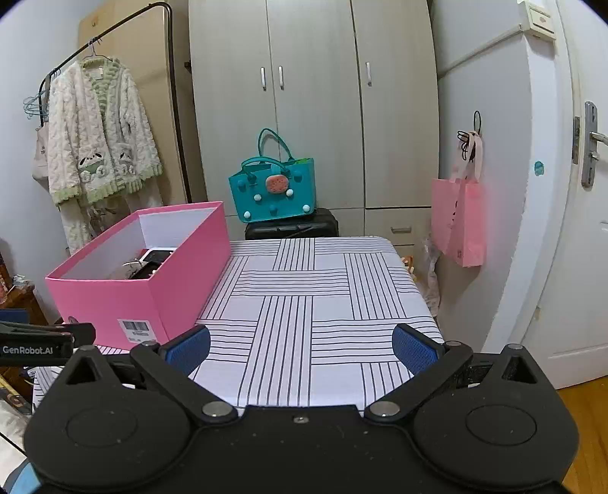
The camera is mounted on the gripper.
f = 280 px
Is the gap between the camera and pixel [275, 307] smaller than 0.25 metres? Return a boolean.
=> False
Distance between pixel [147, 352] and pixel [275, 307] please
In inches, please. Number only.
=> 12.9
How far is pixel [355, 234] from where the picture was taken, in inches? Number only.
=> 50.9
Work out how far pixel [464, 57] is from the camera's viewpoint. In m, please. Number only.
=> 0.692
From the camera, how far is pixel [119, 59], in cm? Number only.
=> 94.2
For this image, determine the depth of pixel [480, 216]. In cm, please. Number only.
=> 72.6
